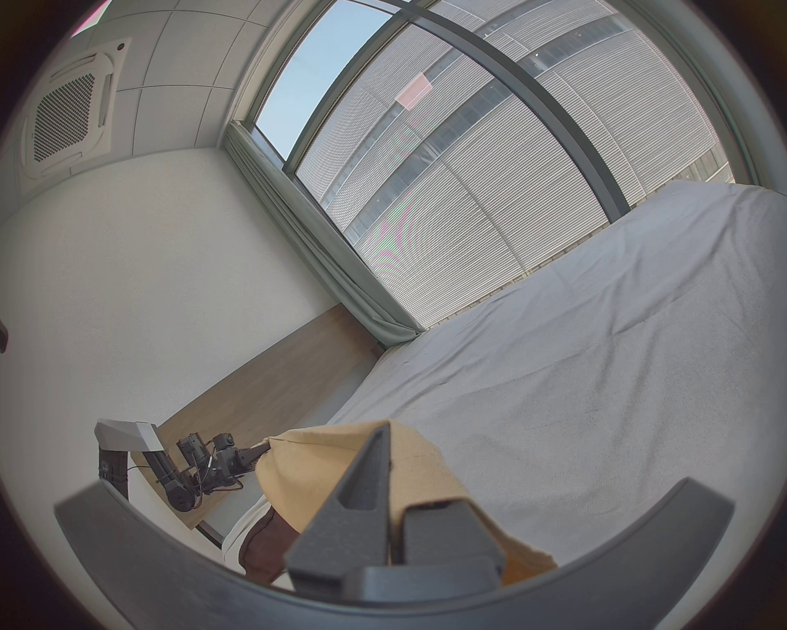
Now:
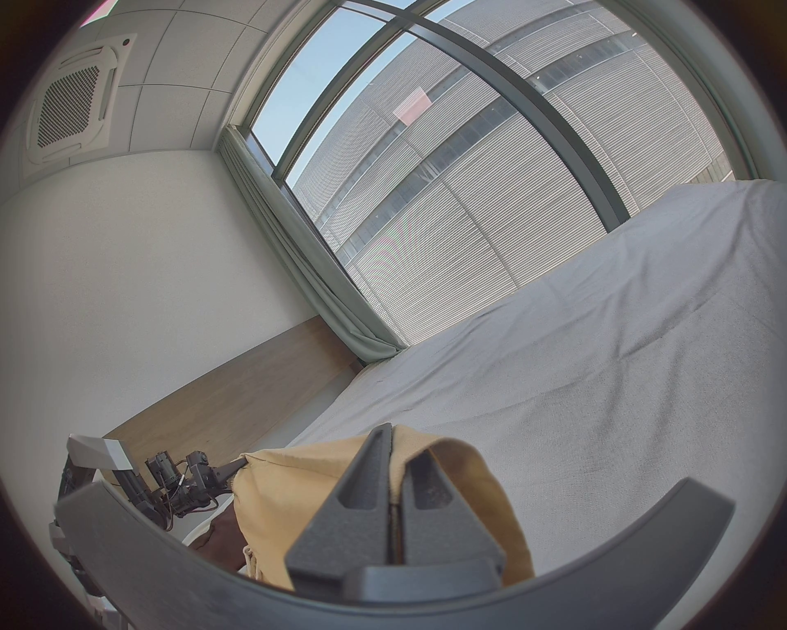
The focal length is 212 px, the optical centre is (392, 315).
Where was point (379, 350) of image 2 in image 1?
[400, 334]
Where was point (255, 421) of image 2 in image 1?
[292, 407]
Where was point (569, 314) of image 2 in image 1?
[574, 300]
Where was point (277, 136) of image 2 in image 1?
[285, 131]
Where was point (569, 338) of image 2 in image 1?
[574, 319]
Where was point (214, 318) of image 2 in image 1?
[242, 313]
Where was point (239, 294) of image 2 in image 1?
[262, 289]
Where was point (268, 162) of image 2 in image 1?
[277, 156]
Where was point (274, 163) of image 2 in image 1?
[284, 157]
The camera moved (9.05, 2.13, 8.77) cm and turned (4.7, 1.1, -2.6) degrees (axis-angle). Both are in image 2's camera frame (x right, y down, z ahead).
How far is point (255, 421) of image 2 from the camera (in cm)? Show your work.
Same point in image 1: (292, 407)
Lens distortion: too large to triangulate
Depth by eye ≈ 80.8 cm
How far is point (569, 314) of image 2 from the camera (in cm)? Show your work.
Same point in image 1: (574, 300)
Lens distortion: too large to triangulate
Depth by eye ≈ 39.8 cm
